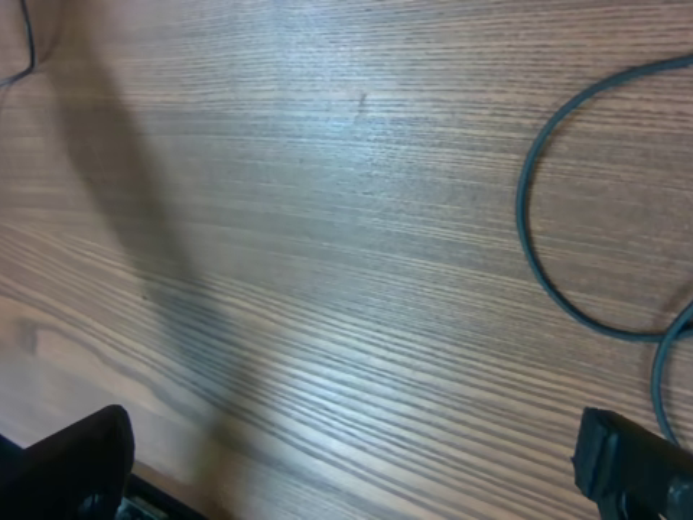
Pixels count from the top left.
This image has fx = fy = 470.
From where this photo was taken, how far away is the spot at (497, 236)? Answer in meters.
0.249 metres

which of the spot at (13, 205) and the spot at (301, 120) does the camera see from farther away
the spot at (13, 205)

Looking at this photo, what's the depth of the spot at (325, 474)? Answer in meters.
0.342 metres

